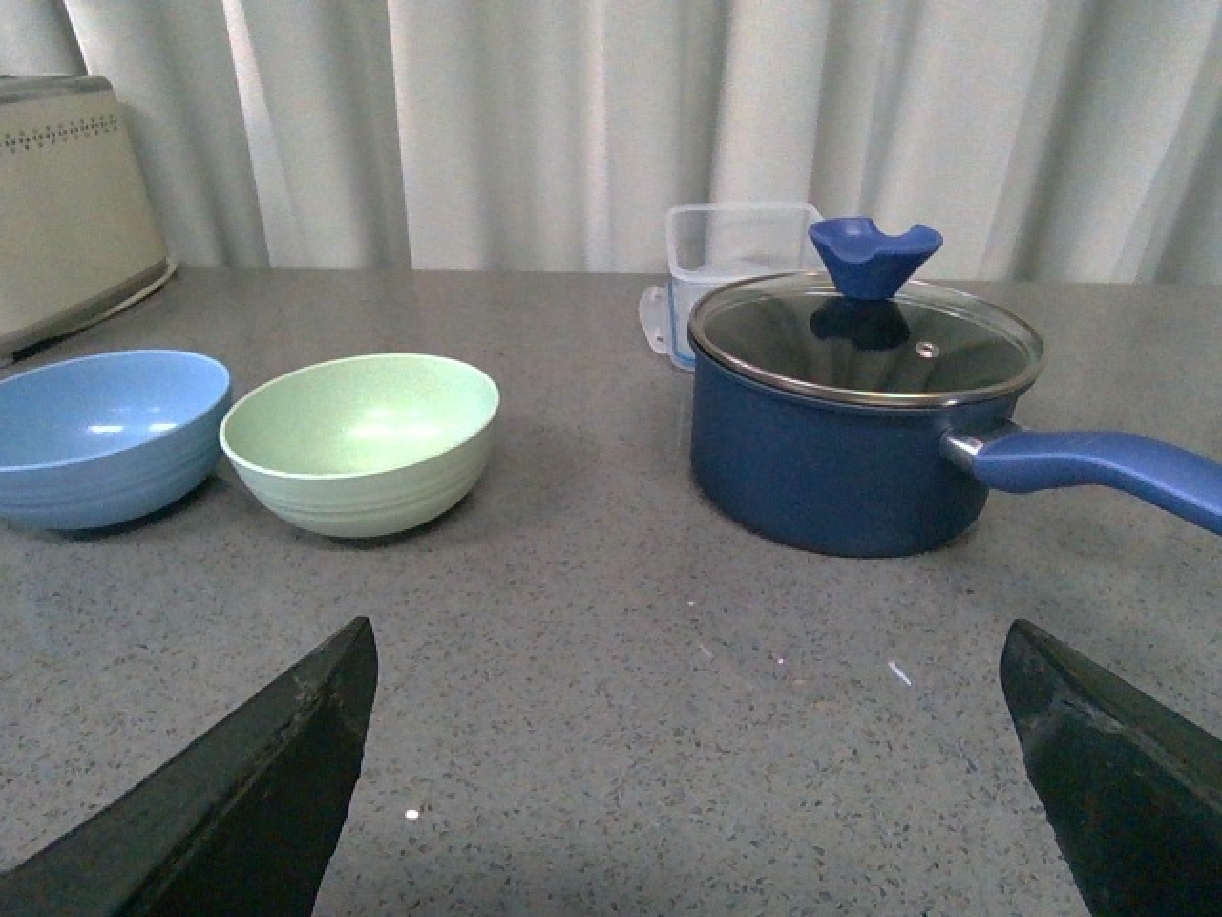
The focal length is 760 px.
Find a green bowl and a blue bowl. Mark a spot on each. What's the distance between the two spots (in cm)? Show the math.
Green bowl: at (361, 442), depth ≈ 42.3 cm
Blue bowl: at (96, 434), depth ≈ 42.6 cm
Gap in the image plane ≈ 15.2 cm
Depth gap = 42.6 − 42.3 = 0.3 cm
Total distance = √(gap in the image plane² + depth gap²) = √(15.2² + 0.3²) = 15.2 cm
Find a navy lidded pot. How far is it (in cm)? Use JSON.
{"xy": [860, 430], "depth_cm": 31.8}
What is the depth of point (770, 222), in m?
0.71
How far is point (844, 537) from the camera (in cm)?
35.1
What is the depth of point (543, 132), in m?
0.72
